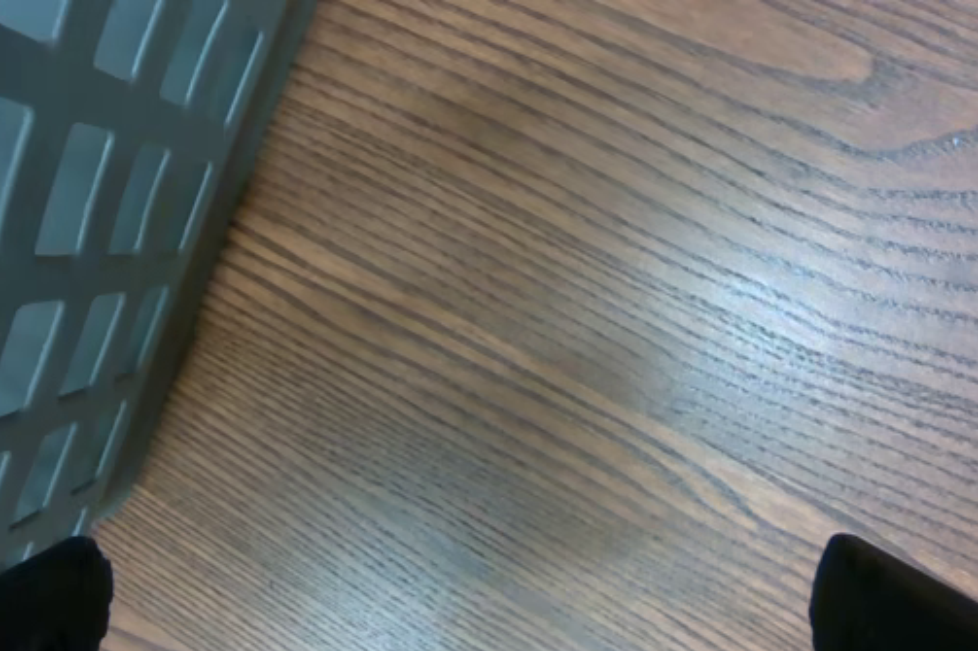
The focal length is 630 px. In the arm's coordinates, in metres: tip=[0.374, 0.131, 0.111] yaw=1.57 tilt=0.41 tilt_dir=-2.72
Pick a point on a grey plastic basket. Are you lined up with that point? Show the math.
Grey plastic basket: pixel (41, 125)
Where the gripper would land: (503, 425)
Error right in the picture ≈ -0.071 m
Error up in the picture ≈ 0.071 m
Picture right, in the arm's axes = (cos(yaw), sin(yaw)) = (cos(1.57), sin(1.57)) = (0.001, 1.000)
Picture up, in the arm's axes = (-sin(yaw), cos(yaw)) = (-1.000, 0.001)
Move = error right × picture right + error up × picture up = -0.071 × (0.001, 1.000) + 0.071 × (-1.000, 0.001) = (-0.071, -0.071) m
Target = tip + move = (0.374, 0.131) + (-0.071, -0.071) = (0.303, 0.060) m
Length of the move = √((-0.071)² + (-0.071)²) = 0.100 m
Lined up (within 0.02 m)? 0.100 ≥ 0.02, so no
